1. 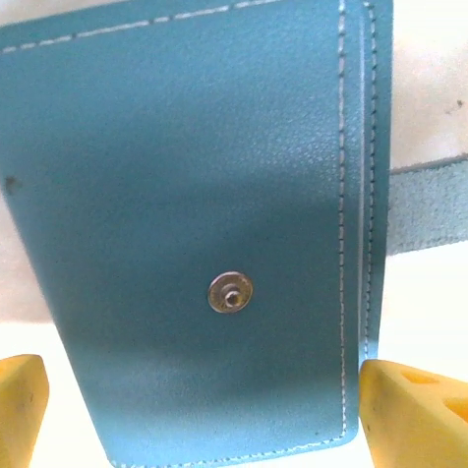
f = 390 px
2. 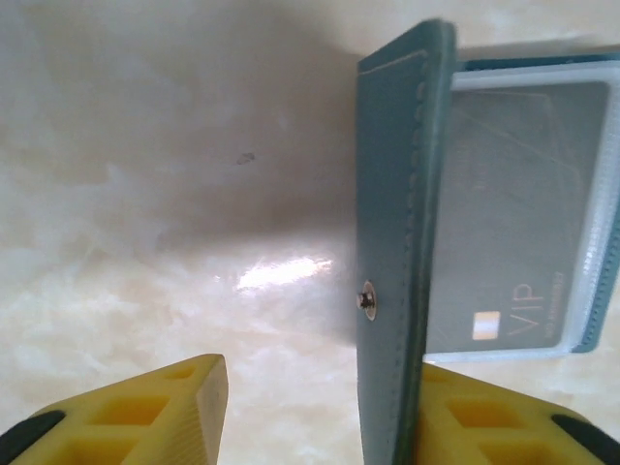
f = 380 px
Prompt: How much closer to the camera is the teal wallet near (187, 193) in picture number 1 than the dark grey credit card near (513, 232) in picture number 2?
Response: 0.049 m.

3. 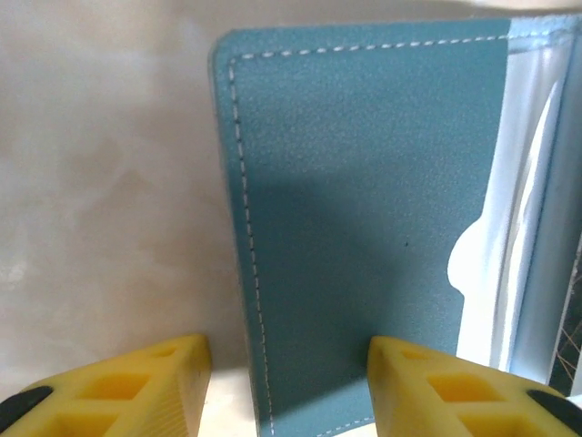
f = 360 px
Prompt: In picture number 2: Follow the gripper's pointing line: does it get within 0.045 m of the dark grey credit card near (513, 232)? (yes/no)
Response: No.

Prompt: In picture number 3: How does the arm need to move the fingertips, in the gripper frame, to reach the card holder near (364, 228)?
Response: Right by 0.018 m, up by 0.032 m, forward by 0.008 m.

